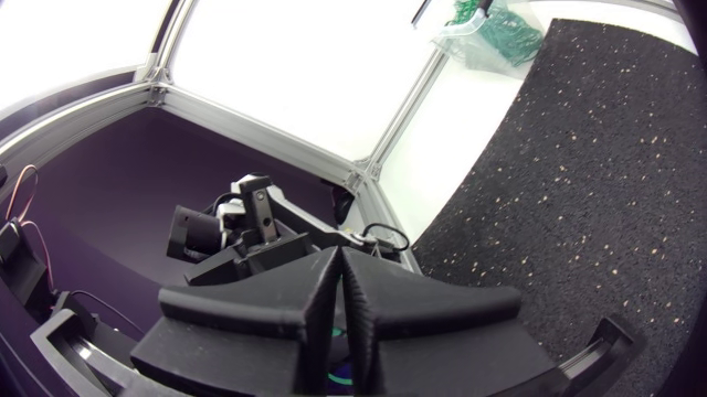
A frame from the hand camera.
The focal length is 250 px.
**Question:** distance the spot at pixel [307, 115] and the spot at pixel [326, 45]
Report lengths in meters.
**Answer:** about 0.22 meters

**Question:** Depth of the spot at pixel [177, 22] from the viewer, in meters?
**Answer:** about 0.48 meters

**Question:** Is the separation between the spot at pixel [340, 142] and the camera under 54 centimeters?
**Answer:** no

